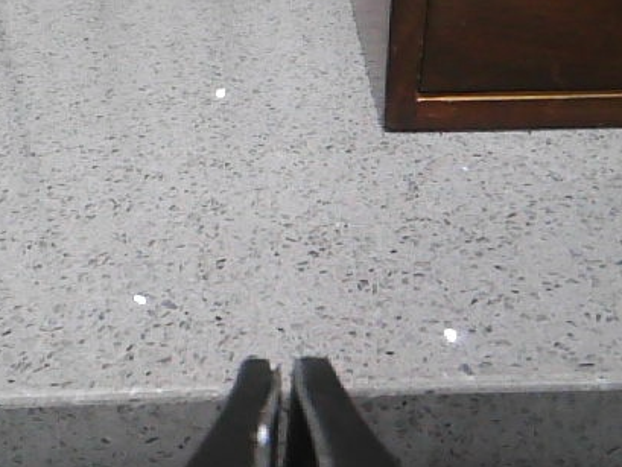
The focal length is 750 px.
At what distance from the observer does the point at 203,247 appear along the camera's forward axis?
22.9 cm

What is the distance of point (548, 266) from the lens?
22.0 cm

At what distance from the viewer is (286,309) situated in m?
0.21

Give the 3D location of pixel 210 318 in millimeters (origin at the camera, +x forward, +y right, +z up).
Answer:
(204, -27, -23)

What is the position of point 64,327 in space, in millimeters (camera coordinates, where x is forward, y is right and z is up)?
(201, -66, -25)

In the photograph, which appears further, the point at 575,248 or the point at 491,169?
the point at 491,169

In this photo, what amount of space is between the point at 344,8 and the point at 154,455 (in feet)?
0.91

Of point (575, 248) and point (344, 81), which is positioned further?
point (344, 81)

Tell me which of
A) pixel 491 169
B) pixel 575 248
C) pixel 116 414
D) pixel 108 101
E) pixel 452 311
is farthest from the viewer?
pixel 108 101

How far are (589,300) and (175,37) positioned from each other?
241 millimetres

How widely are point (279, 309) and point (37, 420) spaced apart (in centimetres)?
6.7

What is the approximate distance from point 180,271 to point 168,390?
4.4cm

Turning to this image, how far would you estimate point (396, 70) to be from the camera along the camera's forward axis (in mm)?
269

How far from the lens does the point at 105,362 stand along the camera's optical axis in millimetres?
192

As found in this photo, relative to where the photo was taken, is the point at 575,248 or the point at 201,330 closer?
the point at 201,330

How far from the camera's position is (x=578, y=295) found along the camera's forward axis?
0.21m

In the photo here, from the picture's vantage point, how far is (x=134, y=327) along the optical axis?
201mm

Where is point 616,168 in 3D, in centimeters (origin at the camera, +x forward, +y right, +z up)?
(26.1, 10.4, 2.3)

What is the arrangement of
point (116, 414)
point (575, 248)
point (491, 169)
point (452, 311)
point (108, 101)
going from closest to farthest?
point (116, 414), point (452, 311), point (575, 248), point (491, 169), point (108, 101)

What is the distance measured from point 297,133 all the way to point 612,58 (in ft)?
0.38

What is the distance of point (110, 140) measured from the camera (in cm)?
28.1

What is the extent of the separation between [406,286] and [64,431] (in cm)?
9.8

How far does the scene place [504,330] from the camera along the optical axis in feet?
0.65
